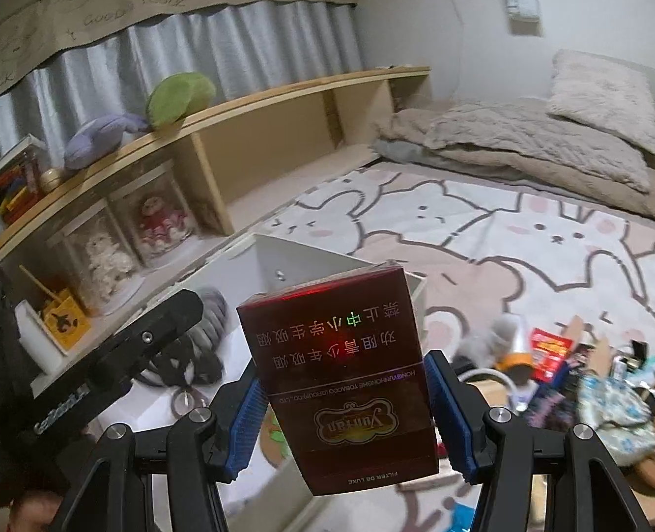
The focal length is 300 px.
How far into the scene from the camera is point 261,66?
87.5 centimetres

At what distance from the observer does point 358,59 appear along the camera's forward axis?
116.9 cm

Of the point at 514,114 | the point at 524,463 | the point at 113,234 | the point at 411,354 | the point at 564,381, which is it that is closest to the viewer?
the point at 524,463

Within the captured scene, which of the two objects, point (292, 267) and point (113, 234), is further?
point (113, 234)

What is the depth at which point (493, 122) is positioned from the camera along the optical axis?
67.5 centimetres

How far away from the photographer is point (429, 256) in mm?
517

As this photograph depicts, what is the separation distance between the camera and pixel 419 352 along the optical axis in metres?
0.092

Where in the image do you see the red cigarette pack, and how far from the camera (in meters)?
(342,373), 0.092 meters

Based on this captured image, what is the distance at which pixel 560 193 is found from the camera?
1.877 feet

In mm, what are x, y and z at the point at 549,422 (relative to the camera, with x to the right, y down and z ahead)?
(194, 138, 188)

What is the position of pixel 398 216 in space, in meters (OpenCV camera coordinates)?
(0.153, -0.107, 0.641)

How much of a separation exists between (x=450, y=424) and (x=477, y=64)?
51.41 inches

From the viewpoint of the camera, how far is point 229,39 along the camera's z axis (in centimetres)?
77.0

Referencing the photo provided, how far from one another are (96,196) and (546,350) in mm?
849

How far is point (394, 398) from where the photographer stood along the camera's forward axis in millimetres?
92

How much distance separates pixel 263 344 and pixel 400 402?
49 millimetres

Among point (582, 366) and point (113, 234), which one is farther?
point (113, 234)

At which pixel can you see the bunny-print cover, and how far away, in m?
(544, 235), 0.475 m

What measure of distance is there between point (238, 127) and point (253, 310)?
91.4 centimetres
